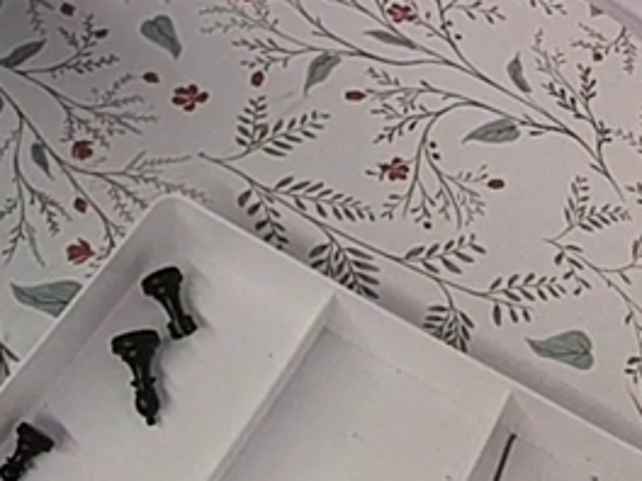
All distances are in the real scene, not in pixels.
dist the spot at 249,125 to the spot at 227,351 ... 4.7 inches
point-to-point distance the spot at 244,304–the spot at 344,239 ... 2.2 inches
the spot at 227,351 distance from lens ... 13.4 inches
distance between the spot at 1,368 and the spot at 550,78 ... 12.4 inches
